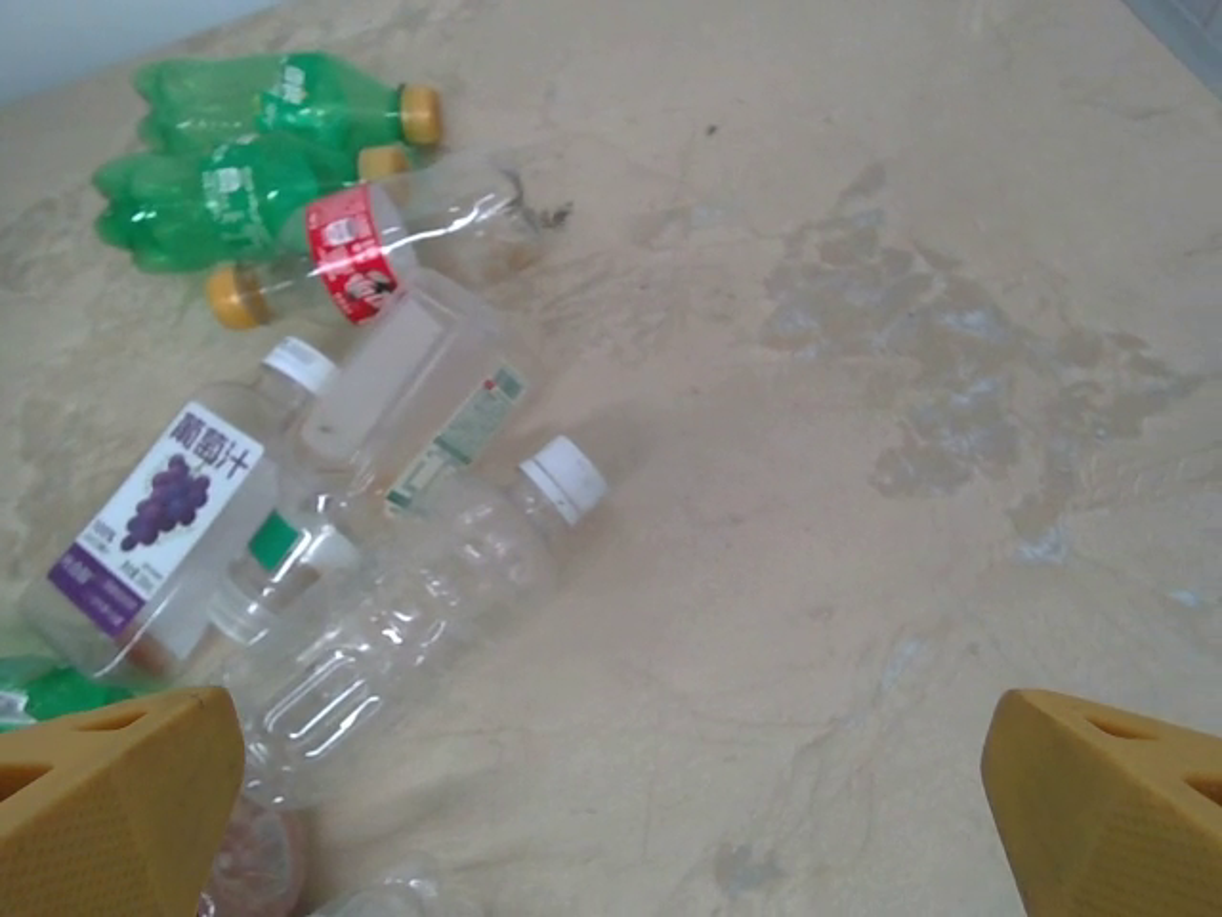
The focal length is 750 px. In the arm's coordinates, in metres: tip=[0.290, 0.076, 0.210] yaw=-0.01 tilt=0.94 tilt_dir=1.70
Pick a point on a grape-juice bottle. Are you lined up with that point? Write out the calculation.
Grape-juice bottle: pixel (163, 507)
Going straight down, the gripper lands at: (718, 789)
Error right in the image ≈ -0.221 m
Error up in the image ≈ 0.105 m
Image right, in the arm's axes = (cos(yaw), sin(yaw)) = (cos(-0.01), sin(-0.01)) = (1.000, -0.010)
Image up, in the arm's axes = (-sin(yaw), cos(yaw)) = (0.010, 1.000)
Move = error right × image right + error up × image up = -0.221 × (1.000, -0.010) + 0.105 × (0.010, 1.000) = (-0.220, 0.107) m
New position = tip + move = (0.290, 0.076) + (-0.220, 0.107) = (0.070, 0.183) m
Distance to move = √((-0.220)² + 0.107²) = 0.245 m
Lined up (within 0.02 m)? 0.245 ≥ 0.02, so no
